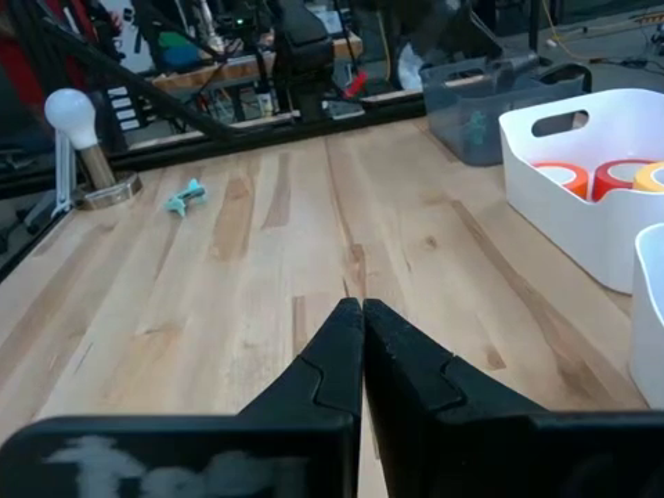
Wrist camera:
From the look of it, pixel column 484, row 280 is 344 mm from the camera.
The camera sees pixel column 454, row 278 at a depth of 352 mm.
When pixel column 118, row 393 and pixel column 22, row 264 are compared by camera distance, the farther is pixel column 22, row 264.
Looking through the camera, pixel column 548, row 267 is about 344 mm away.
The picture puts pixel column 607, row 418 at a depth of 36 mm.
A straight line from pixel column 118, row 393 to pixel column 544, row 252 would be 336 mm long.
